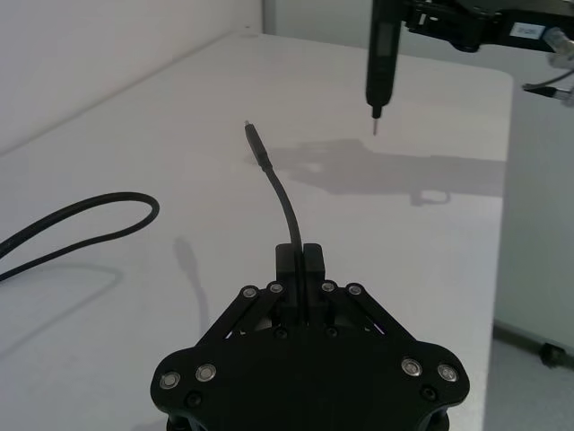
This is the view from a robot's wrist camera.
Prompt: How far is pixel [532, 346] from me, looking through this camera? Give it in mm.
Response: 1059 millimeters

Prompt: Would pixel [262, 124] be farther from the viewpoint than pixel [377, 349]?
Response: Yes

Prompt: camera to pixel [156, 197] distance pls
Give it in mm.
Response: 390 millimeters

